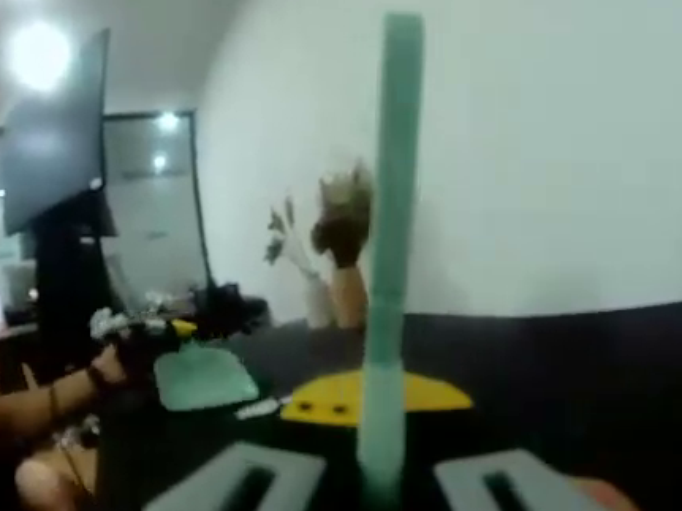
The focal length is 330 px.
- I want to know how far the surface at x=250, y=165 is from the surface at x=344, y=309.
- Approximately 1024mm
- Depth to the surface at x=344, y=309, please.
- Approximately 743mm
- What's nearer the camera in this picture, the surface at x=293, y=86 or the surface at x=250, y=165?
- The surface at x=293, y=86
- Report the point-to-point distance between the surface at x=568, y=18 and the surface at x=234, y=56.
- Approximately 1747mm
- Compute the depth of the surface at x=234, y=56 in camera coordinates.
- Approximately 1571mm
- Tell me the distance from the camera to the surface at x=568, y=18.
- Approximately 334mm
- Is the surface at x=298, y=179 further away from the camera than the surface at x=127, y=195? (yes/no)
- No
